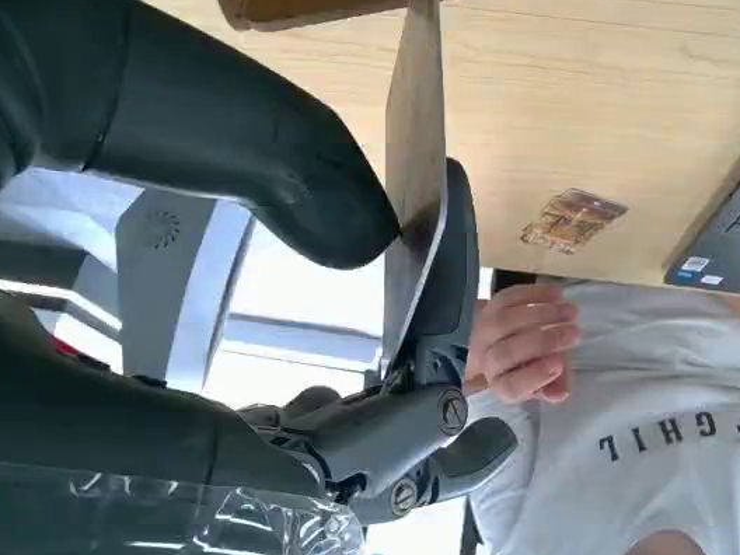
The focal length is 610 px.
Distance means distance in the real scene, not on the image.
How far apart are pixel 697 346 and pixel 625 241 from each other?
29.3 centimetres

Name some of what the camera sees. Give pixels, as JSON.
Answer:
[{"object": "card", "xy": [415, 152]}]

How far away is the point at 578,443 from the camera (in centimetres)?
70.0

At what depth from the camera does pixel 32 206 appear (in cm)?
276.1

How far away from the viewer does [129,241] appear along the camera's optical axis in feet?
4.401

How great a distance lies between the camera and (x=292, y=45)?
0.372 metres

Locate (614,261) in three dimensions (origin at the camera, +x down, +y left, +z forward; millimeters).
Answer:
(-15, -227, 549)

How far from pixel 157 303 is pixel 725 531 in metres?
1.069

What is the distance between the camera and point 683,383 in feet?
2.297

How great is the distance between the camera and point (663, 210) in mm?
453

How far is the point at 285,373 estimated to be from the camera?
13.460 feet

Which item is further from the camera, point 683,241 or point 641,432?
point 641,432

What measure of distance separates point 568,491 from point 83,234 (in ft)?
9.268

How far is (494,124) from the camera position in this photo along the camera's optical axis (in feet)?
1.312

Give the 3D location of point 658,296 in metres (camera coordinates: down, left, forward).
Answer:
(0.024, -0.364, 0.743)

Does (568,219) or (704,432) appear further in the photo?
(704,432)

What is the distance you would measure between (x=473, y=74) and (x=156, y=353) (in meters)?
1.033
